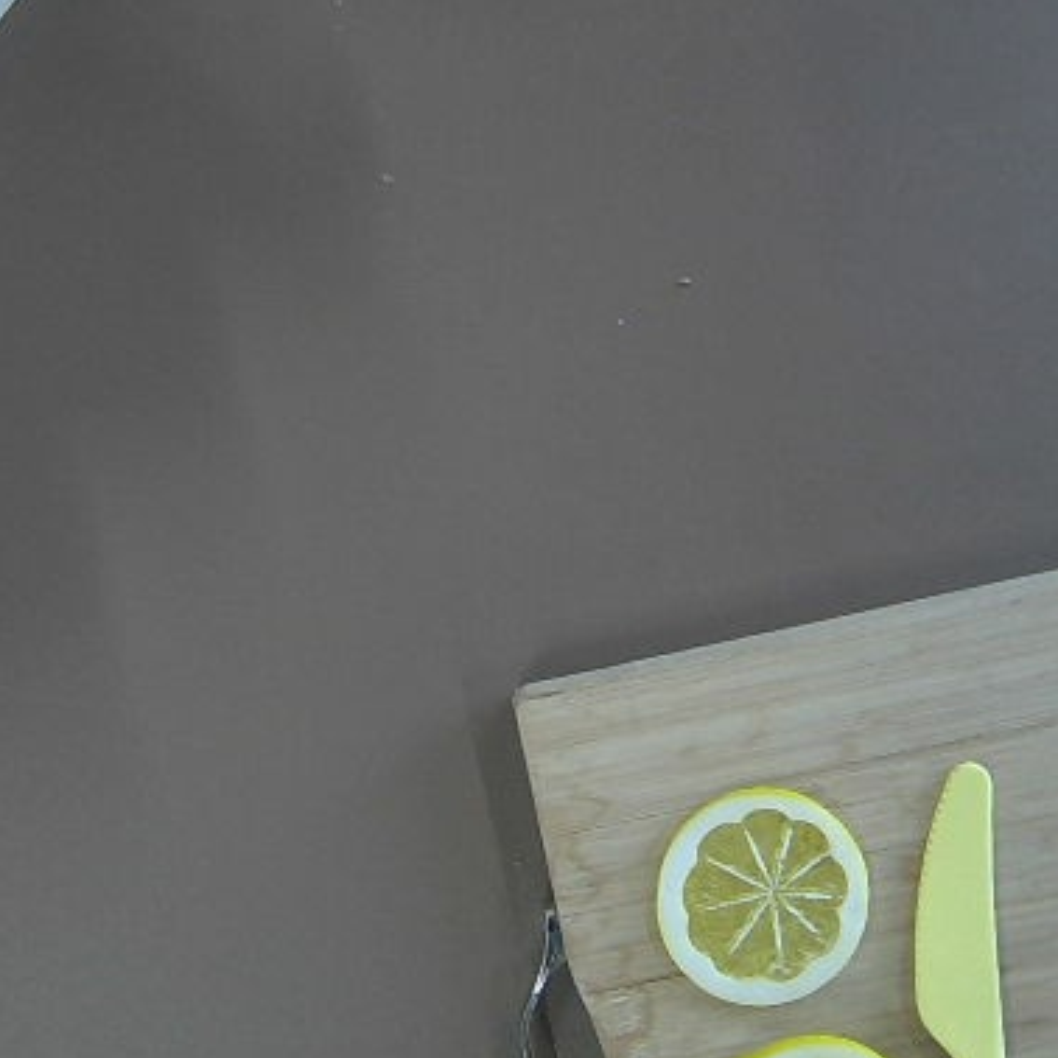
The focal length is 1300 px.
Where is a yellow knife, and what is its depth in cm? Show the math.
Position in the image: (953, 925)
Edge pixels: (917, 963), (995, 958)
Apparent size = √((995 - 917)² + (963 - 958)²) = 78 px
True size ≈ 2.1 cm
Distance = focal length · true size / apparent size = 1300 · 2.1 / 78 = 35.0 cm
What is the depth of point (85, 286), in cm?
37.5
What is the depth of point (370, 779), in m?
0.373
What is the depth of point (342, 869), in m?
0.373
